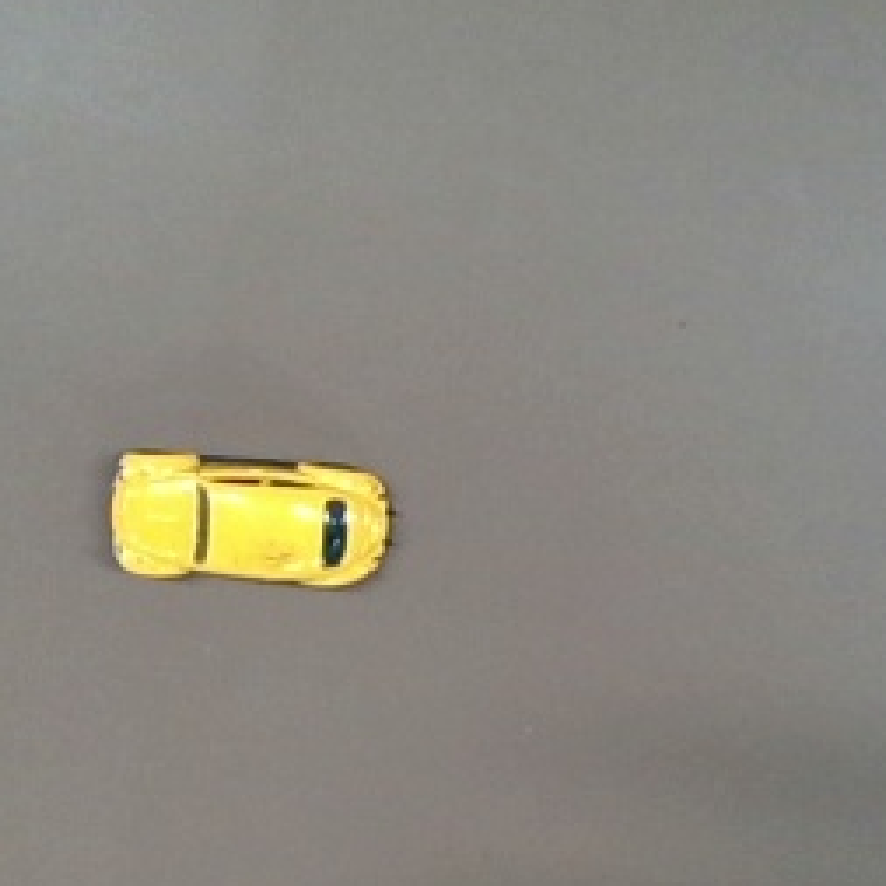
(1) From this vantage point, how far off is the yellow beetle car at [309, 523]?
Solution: around 501mm
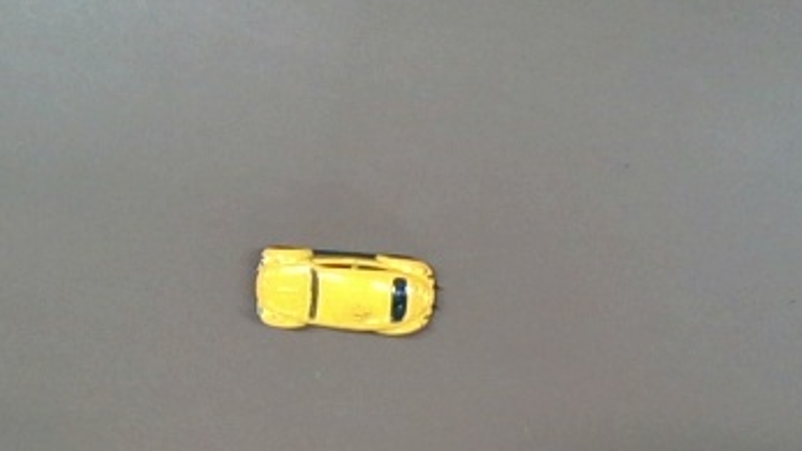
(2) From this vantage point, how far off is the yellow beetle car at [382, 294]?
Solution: around 514mm
